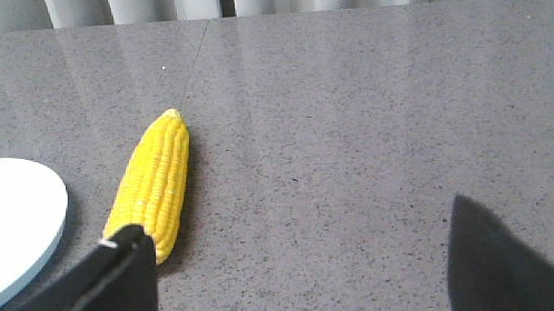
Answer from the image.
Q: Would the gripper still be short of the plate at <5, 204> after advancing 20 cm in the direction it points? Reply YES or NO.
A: YES.
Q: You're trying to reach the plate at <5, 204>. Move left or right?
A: Left.
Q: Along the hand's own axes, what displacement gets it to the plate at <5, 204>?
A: 24.8 cm to the left, then 16.6 cm down, then 30.5 cm forward.
